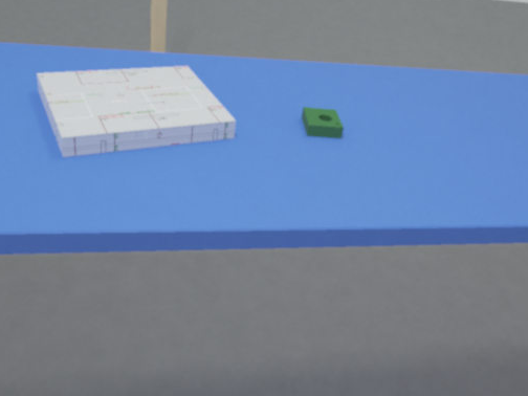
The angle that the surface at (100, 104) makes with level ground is 0°.
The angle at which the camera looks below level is 33°.
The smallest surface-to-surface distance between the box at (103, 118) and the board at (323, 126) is 11 centimetres.
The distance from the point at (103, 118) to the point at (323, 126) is 31 centimetres.
